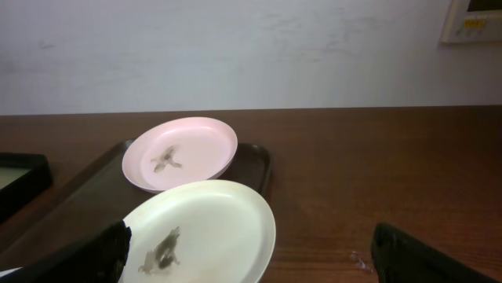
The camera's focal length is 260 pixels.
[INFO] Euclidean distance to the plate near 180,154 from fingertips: 0.372 m
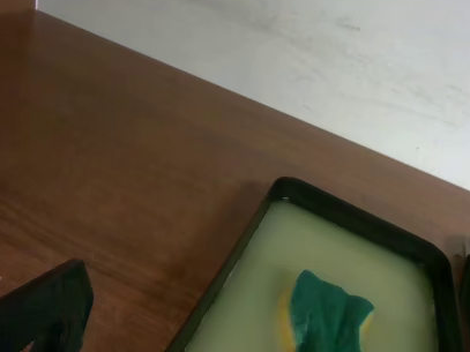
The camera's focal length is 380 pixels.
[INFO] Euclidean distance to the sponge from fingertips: 0.227 m
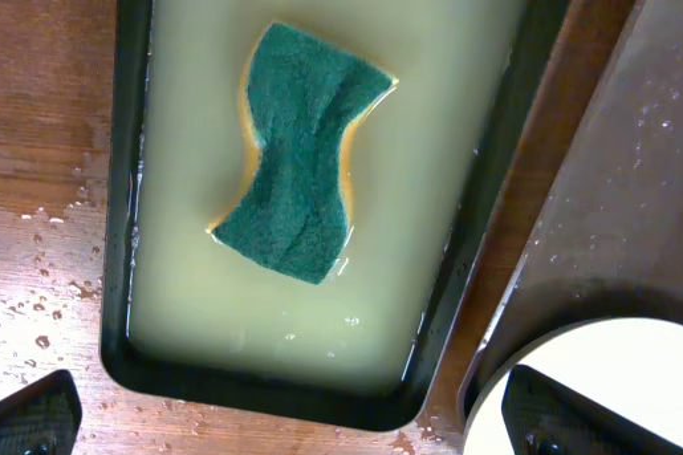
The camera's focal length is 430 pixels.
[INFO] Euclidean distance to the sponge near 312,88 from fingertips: 0.165 m
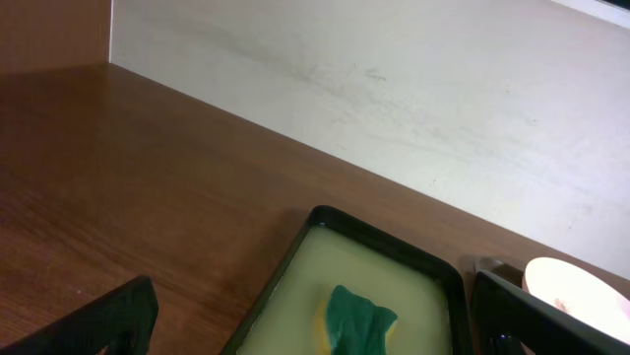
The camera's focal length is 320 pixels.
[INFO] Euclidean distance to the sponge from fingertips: 0.227 m
